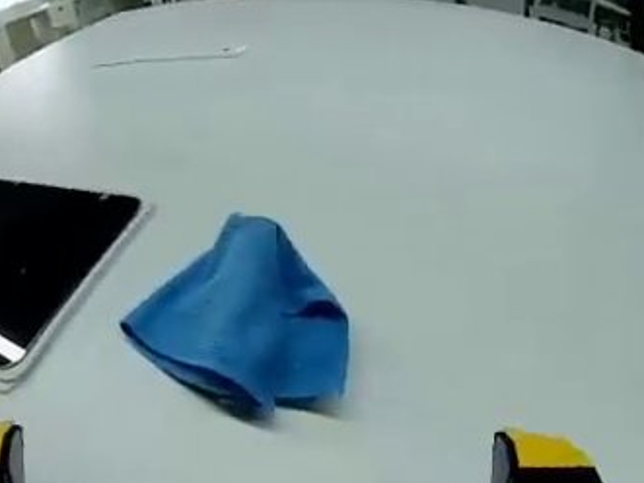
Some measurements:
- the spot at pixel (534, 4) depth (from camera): 2215 mm.
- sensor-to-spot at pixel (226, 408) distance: 168 mm.
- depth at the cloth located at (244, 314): 175 mm.
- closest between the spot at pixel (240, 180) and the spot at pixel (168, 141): The spot at pixel (240, 180).
